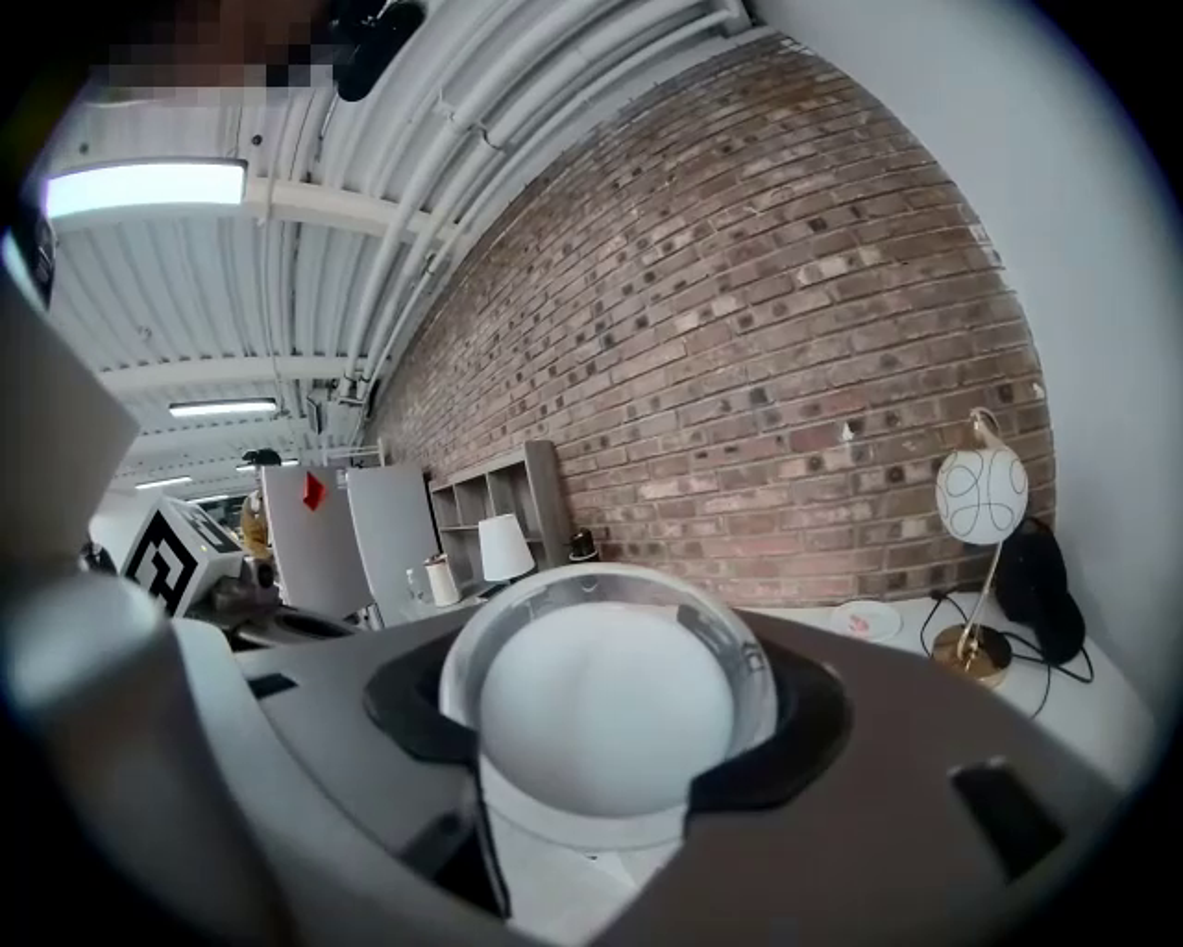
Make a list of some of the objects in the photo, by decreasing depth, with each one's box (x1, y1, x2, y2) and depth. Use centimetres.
- white paper towel roll: [425, 557, 460, 607], 111.8 cm
- gray wooden shelf: [429, 440, 571, 586], 110.2 cm
- white lamp: [479, 514, 534, 583], 76.2 cm

